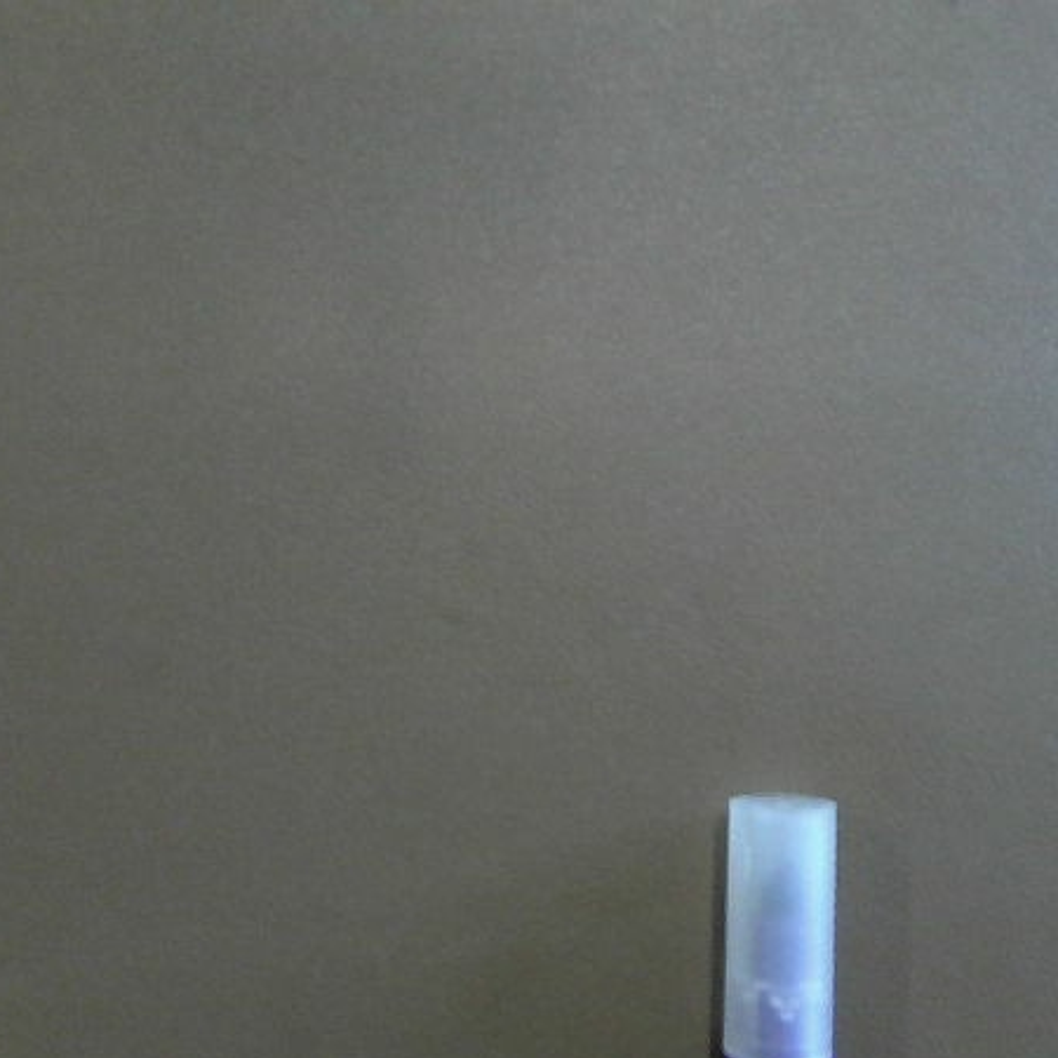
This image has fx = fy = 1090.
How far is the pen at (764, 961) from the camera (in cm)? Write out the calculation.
Actual size ≈ 1.6 cm
Opposite edges: (722, 961), (835, 961)
Apparent size = 835 − 722 = 113 px
Depth = focal length × actual size ÷ apparent size = 1090 × 1.6 ÷ 113 = 15.4 cm
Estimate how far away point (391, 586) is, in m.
0.160
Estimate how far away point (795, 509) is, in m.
0.170
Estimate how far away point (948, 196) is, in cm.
17.8
